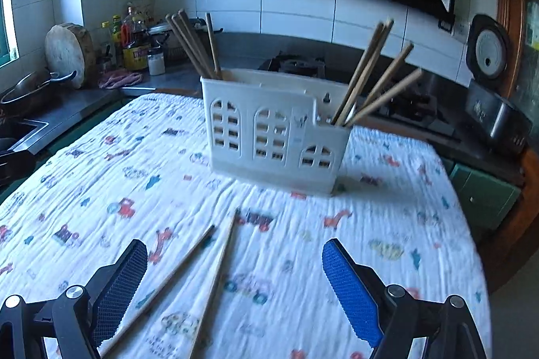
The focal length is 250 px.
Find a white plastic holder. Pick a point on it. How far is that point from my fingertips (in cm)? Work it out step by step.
Where the fingertips would meet: pixel (235, 244), depth ≈ 12.9 cm
White plastic holder: pixel (272, 134), depth ≈ 29.6 cm
Ahead = object depth − fingertip depth = 29.6 − 12.9 = 16.7 cm
Right of the fingertips ≈ 4.7 cm
Down from the fingertips ≈ -8.8 cm
Distance = √(ahead² + right² + down²) = √(16.7² + 4.7² + (-8.8)²) = 19.5 cm
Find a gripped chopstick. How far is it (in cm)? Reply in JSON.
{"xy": [234, 219], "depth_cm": 29.7}
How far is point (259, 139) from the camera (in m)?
0.31
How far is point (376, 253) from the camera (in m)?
0.25
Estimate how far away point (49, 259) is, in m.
0.23
